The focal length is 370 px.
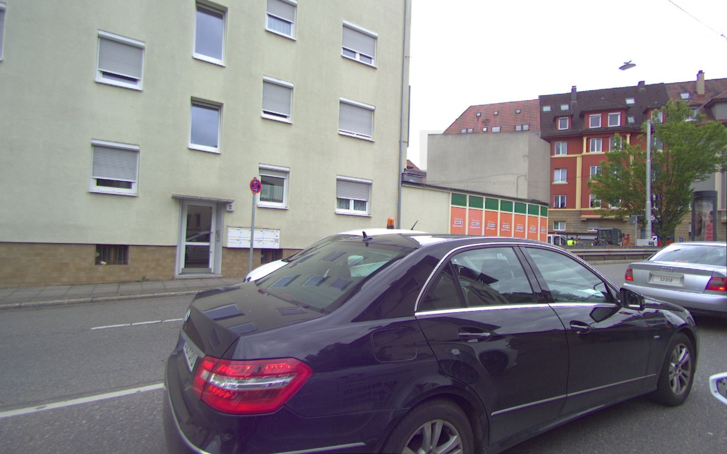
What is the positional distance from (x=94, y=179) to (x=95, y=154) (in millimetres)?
673

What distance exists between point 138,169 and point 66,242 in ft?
8.38

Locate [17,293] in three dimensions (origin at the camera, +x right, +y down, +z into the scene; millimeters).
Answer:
(-7764, 1368, 8313)

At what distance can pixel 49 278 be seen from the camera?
9615 mm

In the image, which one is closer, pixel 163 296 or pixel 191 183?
pixel 163 296

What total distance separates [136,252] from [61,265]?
1667 millimetres

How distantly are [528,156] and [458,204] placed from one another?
119 feet

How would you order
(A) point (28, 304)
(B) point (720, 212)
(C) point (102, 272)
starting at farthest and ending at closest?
(B) point (720, 212) → (C) point (102, 272) → (A) point (28, 304)

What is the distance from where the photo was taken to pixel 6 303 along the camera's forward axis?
7507mm

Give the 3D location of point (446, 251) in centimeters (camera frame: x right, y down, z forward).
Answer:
(48, 13, 226)

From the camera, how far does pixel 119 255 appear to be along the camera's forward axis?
10.5 metres

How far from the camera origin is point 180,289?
30.4ft

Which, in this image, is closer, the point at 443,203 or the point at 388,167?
the point at 388,167

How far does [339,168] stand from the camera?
14167 millimetres

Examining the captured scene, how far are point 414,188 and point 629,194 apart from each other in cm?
1945

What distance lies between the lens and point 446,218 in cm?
1730

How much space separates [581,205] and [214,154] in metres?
46.0

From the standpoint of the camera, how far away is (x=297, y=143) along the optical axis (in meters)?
13.3

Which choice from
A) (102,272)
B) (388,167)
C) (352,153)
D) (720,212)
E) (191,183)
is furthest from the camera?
(720,212)

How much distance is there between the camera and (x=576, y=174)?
153 ft

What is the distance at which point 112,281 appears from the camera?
10170 millimetres

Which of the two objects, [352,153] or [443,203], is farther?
[443,203]

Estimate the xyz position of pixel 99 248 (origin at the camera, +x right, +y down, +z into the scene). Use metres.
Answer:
(-7.41, 0.49, 10.35)
